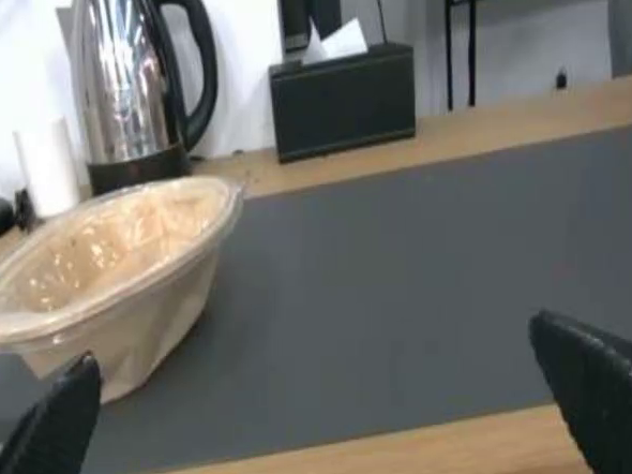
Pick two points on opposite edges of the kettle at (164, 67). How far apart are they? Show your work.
Real size: about 20.1 cm
Edge pixels: (73, 82), (215, 59)
Size in pixels = sqrt((215 - 73)^2 + (82 - 59)^2) = 144 px
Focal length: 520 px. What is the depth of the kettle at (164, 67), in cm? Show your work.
Depth = focal length * real size / size in pixels = 520 * 20.1 / 144 = 72.6 cm
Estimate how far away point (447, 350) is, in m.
0.302
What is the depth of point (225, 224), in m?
0.318
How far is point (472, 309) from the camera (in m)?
0.333
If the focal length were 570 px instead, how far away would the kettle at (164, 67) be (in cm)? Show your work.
Depth = focal length * real size / size in pixels = 570 * 20.1 / 144 = 79.6 cm
